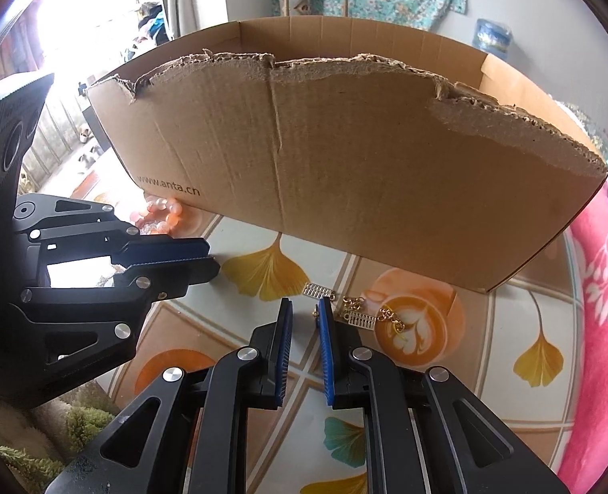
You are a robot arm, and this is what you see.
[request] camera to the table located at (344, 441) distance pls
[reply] 9.0 cm
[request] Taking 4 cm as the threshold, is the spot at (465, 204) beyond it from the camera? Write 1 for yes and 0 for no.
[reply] 1
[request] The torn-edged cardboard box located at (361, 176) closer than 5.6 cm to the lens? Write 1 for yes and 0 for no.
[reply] 0
